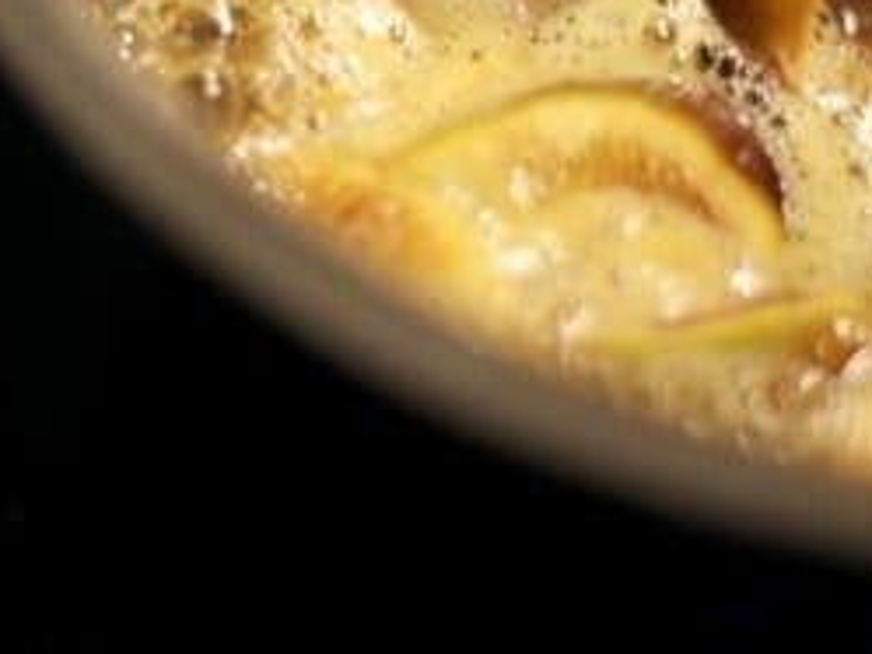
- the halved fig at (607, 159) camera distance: 44.7cm
